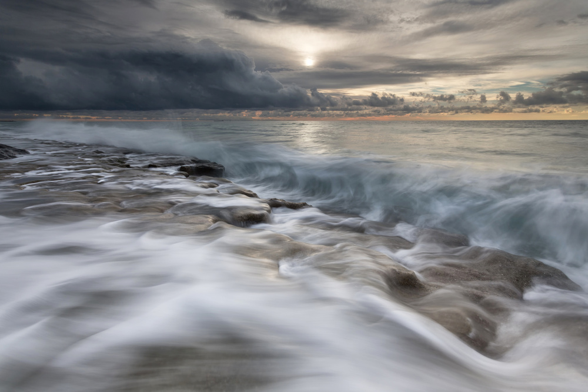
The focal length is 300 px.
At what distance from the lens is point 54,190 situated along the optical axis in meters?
5.35

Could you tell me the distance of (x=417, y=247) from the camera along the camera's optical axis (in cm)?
435

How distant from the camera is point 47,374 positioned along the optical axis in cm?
133

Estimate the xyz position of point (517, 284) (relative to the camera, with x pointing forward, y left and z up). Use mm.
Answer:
(3061, -2270, -897)

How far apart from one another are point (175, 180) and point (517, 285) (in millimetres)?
7012

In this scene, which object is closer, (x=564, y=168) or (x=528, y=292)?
(x=528, y=292)

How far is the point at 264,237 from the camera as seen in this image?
3697mm

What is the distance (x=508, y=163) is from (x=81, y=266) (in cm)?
1136

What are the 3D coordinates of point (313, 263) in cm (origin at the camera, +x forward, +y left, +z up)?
(291, -19, -66)

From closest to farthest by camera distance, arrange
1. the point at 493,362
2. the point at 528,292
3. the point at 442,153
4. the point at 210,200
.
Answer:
1. the point at 493,362
2. the point at 528,292
3. the point at 210,200
4. the point at 442,153

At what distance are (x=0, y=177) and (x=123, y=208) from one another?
4.49 meters

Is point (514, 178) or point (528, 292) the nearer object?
point (528, 292)

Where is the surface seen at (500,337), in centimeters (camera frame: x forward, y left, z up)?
(212, -145, -100)

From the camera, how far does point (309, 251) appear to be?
3.19 meters

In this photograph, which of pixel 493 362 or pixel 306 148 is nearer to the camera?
pixel 493 362

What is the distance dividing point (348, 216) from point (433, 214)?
189 cm

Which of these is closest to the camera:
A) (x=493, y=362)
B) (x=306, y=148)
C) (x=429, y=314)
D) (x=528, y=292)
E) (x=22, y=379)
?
(x=22, y=379)

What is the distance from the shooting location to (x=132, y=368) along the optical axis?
4.46 ft

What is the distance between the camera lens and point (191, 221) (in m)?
4.04

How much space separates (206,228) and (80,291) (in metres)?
1.74

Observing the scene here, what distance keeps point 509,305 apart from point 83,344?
10.3ft

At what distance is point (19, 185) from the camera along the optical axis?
5922 mm

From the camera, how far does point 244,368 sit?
1410 mm
